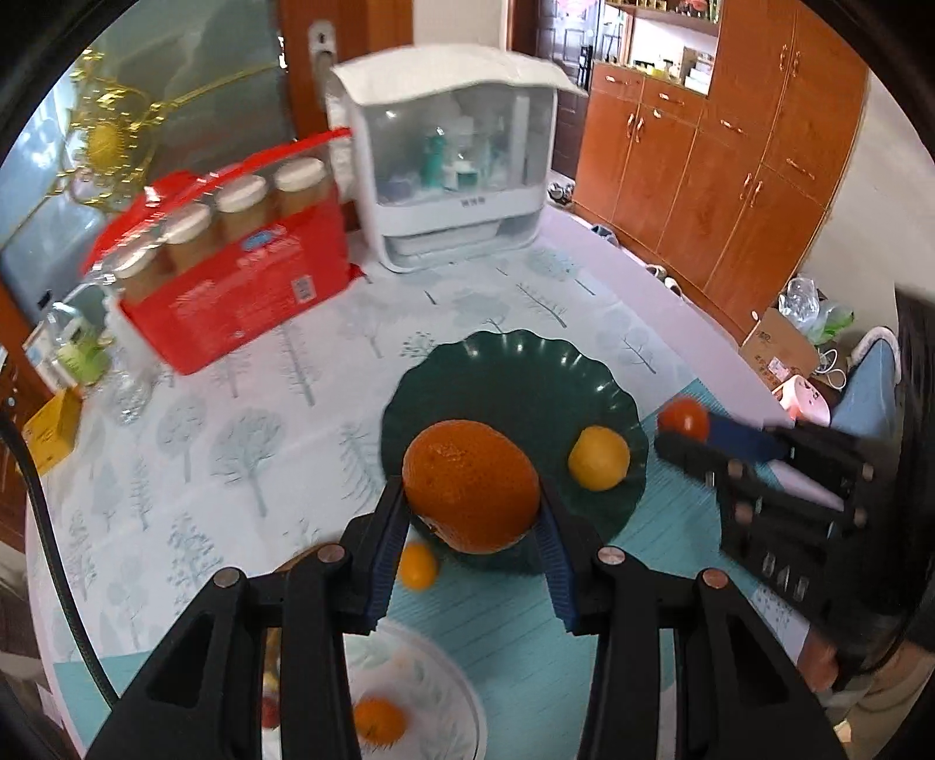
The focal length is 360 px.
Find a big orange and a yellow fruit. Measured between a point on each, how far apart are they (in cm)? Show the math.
Big orange: at (468, 481), depth ≈ 9.8 cm
Yellow fruit: at (599, 460), depth ≈ 26.8 cm
Offset across the image ≈ 10.9 cm
Depth offset = 26.8 − 9.8 = 17.0 cm
Total distance = √(offset across the image² + depth offset²) = √(10.9² + 17.0²) = 20.2 cm
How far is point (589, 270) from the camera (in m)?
0.486
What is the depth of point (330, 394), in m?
0.357
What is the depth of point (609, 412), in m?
0.327
